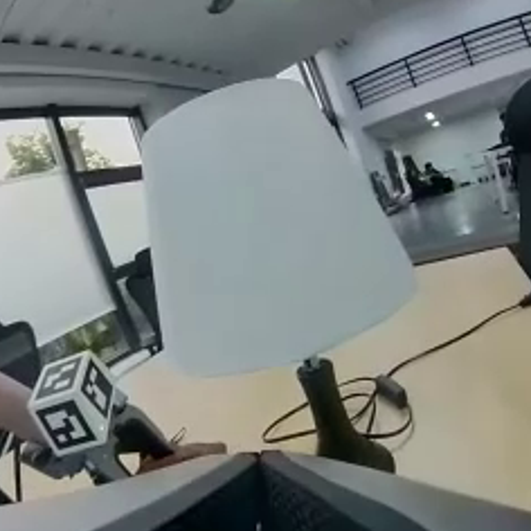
Question: To pick up the lamp shade at (266, 239), how wide is it across?
A) 10.6 cm
B) 15.1 cm
Answer: B

